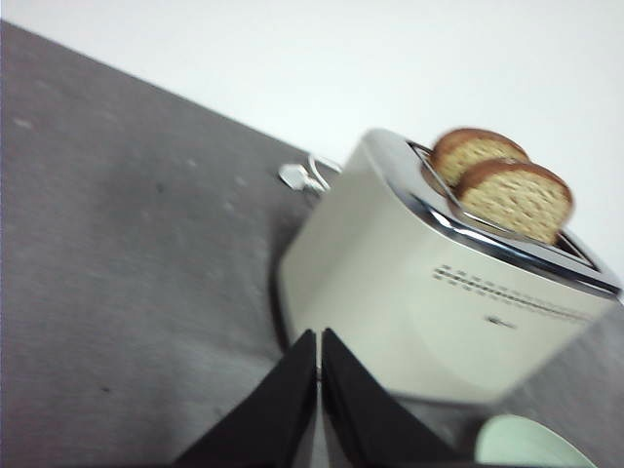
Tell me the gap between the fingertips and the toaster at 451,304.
21.7 centimeters
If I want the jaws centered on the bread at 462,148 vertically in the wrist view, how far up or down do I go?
0.9 centimeters up
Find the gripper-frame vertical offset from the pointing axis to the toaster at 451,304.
8.8 centimeters down
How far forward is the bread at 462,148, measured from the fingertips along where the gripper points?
26.3 centimeters
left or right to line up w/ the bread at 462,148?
right
